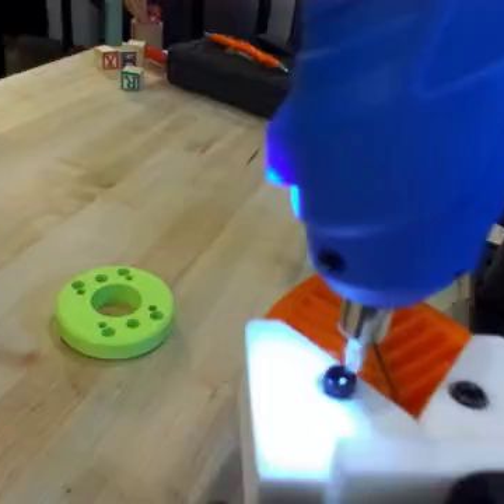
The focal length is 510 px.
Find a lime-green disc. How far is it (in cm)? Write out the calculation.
Pixel: (114, 300)
Opposite edges: (56, 312), (172, 312)
Size in the image = 172 - 56 = 116 px
True size ≈ 8.4 cm
Distance from the camera = focal length × true size / size in the image = 510 × 8.4 / 116 = 36.9 cm
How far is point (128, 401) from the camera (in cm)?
33.9
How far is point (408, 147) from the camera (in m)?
0.086
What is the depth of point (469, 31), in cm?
7.8
